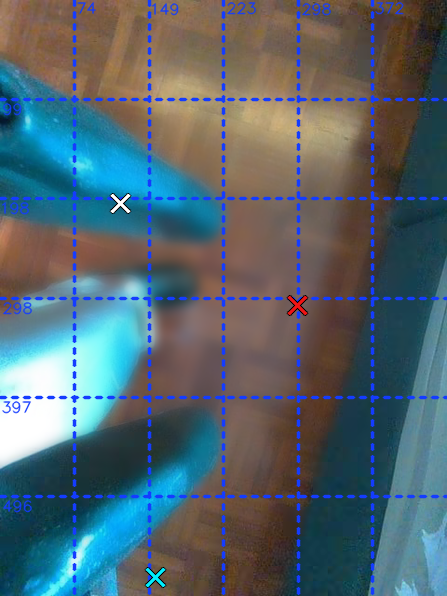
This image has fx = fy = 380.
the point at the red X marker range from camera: 0.658m.
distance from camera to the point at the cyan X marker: 0.666m.
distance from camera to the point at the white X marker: 0.063m.
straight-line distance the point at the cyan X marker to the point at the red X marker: 0.551m.
